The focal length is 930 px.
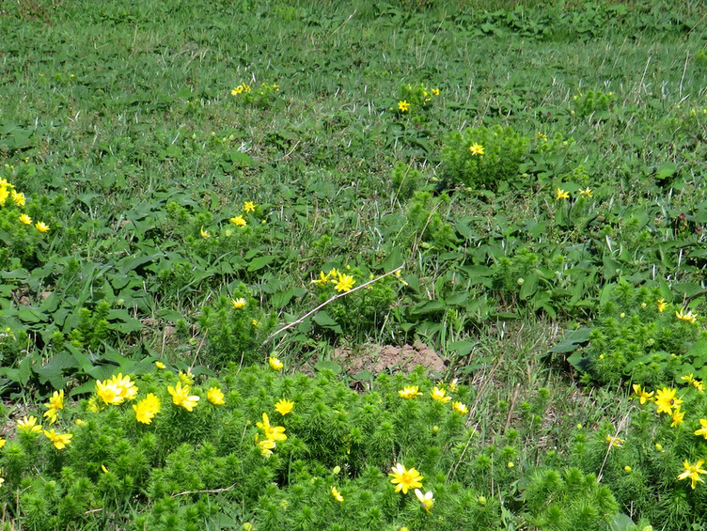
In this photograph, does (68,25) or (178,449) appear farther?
(68,25)

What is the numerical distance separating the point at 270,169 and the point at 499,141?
134 centimetres

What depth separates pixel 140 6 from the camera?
9.84 metres

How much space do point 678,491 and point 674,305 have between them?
4.76 ft

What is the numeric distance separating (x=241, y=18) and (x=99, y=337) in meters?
6.49

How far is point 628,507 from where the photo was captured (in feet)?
9.06

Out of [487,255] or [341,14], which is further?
[341,14]

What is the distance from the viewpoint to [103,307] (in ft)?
12.5

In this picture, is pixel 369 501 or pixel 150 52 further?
pixel 150 52

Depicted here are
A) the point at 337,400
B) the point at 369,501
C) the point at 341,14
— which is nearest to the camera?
the point at 369,501

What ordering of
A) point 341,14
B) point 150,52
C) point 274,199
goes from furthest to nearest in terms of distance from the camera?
point 341,14, point 150,52, point 274,199

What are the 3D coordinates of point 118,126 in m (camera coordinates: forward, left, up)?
(6.25, 1.53, 0.89)

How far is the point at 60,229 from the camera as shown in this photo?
15.0ft

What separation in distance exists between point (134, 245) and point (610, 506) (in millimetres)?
2848

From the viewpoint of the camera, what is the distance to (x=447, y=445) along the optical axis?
116 inches

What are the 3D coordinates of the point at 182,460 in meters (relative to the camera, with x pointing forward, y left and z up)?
(2.73, 0.51, -0.58)

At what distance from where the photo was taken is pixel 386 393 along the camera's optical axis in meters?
3.16

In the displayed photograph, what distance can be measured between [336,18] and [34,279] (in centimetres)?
635

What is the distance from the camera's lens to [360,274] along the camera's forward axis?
413 centimetres

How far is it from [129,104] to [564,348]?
426 cm

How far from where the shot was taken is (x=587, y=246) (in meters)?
4.57

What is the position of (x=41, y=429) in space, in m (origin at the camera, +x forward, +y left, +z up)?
(3.00, 1.01, -0.54)

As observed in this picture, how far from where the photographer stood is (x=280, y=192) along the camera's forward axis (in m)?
5.23
